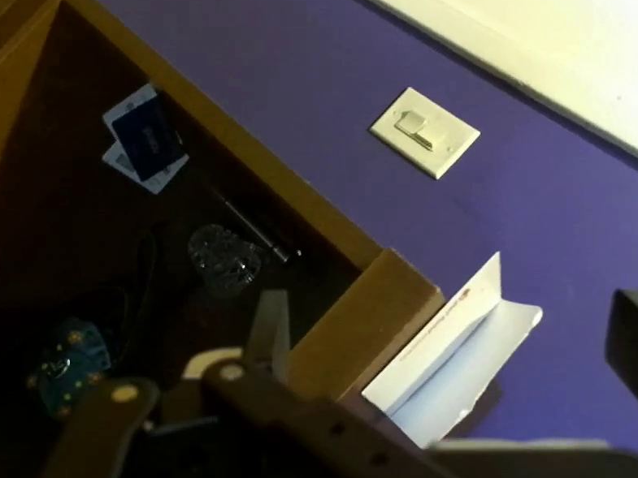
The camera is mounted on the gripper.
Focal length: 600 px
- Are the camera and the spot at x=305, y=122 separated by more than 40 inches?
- no
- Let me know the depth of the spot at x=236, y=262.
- 74.0 centimetres
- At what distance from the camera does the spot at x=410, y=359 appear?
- 28.6 centimetres
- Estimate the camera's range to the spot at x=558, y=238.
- 69.0 centimetres
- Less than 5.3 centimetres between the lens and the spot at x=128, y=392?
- no
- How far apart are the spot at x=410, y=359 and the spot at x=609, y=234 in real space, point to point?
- 49.2 centimetres
